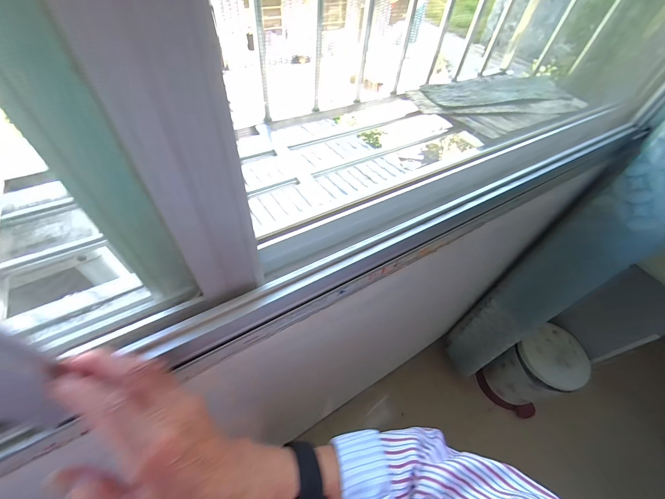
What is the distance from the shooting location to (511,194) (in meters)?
0.438

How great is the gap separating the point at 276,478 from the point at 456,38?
1165mm

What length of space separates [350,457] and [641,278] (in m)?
1.035

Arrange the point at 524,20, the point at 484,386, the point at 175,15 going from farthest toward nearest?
the point at 484,386
the point at 524,20
the point at 175,15

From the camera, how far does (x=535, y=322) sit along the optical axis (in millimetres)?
974

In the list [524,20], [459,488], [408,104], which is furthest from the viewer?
[524,20]

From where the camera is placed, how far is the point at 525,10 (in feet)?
2.571

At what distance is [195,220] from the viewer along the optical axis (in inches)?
7.27

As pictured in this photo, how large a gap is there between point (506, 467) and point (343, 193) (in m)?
0.397

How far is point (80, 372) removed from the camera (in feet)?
0.608

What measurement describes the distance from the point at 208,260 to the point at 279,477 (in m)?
0.179

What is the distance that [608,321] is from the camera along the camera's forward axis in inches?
37.02

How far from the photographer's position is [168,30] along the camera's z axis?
113mm

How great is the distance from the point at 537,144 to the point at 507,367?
0.985m

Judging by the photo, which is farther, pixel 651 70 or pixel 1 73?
pixel 651 70

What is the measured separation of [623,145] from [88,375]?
0.873 meters

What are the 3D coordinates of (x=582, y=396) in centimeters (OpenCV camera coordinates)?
(110.1, 64.8, 126.1)

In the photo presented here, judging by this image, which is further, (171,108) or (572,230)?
(572,230)

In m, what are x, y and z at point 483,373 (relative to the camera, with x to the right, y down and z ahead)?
(0.668, 0.549, 1.268)

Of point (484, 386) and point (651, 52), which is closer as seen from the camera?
point (651, 52)

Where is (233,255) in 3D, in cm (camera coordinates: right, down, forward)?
(-7.8, 0.4, 22.6)

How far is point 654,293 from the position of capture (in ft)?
2.731

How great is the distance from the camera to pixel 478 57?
81.6cm
